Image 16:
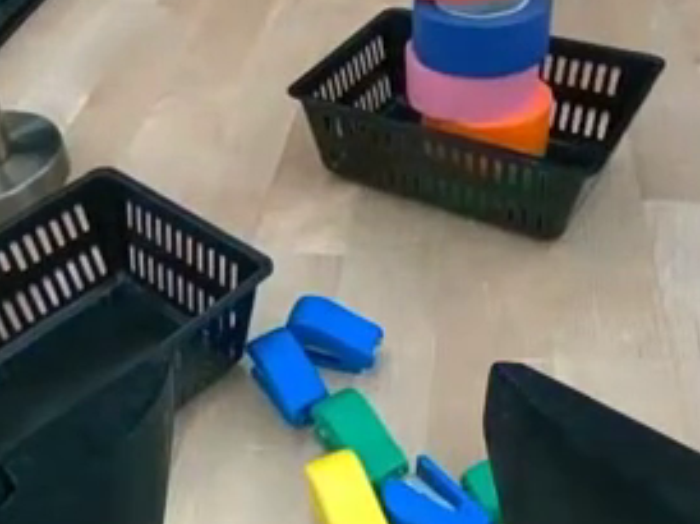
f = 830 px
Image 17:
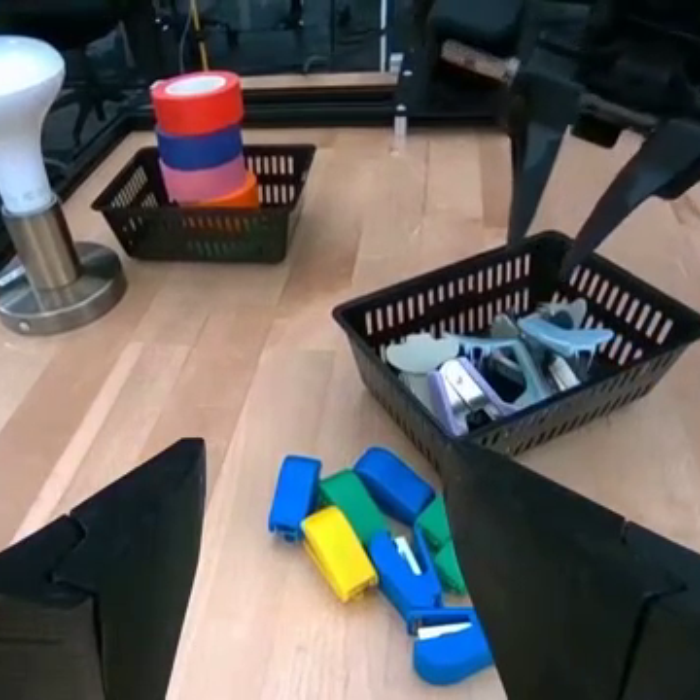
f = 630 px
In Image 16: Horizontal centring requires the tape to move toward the left.
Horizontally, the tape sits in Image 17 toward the left.
